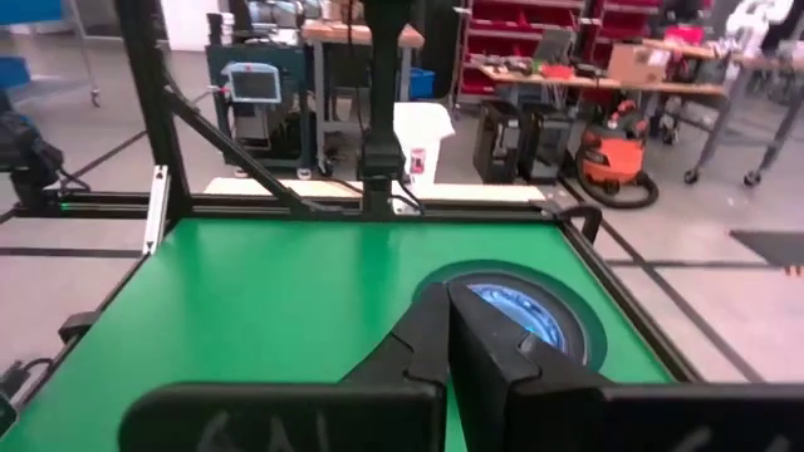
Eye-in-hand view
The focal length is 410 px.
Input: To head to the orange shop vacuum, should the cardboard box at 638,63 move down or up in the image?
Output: Down
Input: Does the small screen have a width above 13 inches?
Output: No
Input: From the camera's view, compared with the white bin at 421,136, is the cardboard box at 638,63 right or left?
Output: Right
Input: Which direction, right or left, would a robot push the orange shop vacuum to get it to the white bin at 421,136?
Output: Left
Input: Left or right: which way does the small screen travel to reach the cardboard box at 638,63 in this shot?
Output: Right
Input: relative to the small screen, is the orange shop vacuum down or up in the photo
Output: Down
